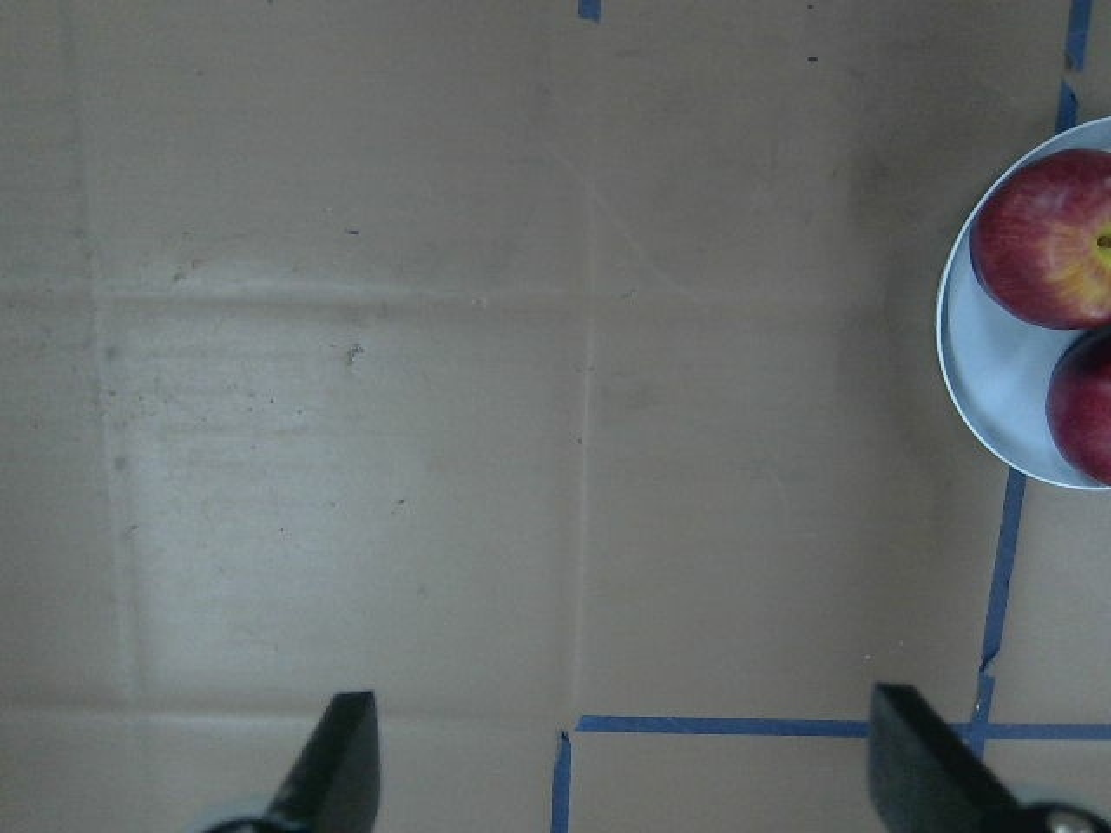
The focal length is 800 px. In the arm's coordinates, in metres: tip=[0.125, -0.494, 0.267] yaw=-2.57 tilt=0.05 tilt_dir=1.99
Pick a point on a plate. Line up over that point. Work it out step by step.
Plate: pixel (997, 356)
Spot straight below the gripper: (587, 456)
Gap right in the picture ≈ 0.211 m
Gap up in the picture ≈ 0.050 m
Picture right, in the arm's axes = (cos(yaw), sin(yaw)) = (cos(-2.57), sin(-2.57)) = (-0.841, -0.541)
Picture up, in the arm's axes = (-sin(yaw), cos(yaw)) = (0.541, -0.841)
Move = gap right × picture right + gap up × picture up = 0.211 × (-0.841, -0.541) + 0.050 × (0.541, -0.841) = (-0.150, -0.156) m
Target = tip + move = (0.125, -0.494) + (-0.150, -0.156) = (-0.025, -0.650) m
Length of the move = √((-0.150)² + (-0.156)²) = 0.216 m
Lined up already (within 0.02 m)? 0.216 ≥ 0.02, so no
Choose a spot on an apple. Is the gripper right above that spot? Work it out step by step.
Apple: pixel (1038, 242)
Spot straight below the gripper: (587, 456)
Gap right in the picture ≈ 0.191 m
Gap up in the picture ≈ 0.103 m
Picture right, in the arm's axes = (cos(yaw), sin(yaw)) = (cos(-2.57), sin(-2.57)) = (-0.841, -0.541)
Picture up, in the arm's axes = (-sin(yaw), cos(yaw)) = (0.541, -0.841)
Move = gap right × picture right + gap up × picture up = 0.191 × (-0.841, -0.541) + 0.103 × (0.541, -0.841) = (-0.105, -0.190) m
Target = tip + move = (0.125, -0.494) + (-0.105, -0.190) = (0.020, -0.684) m
Length of the move = √((-0.105)² + (-0.190)²) = 0.217 m
Lined up (within 0.02 m)? 0.217 ≥ 0.02, so no
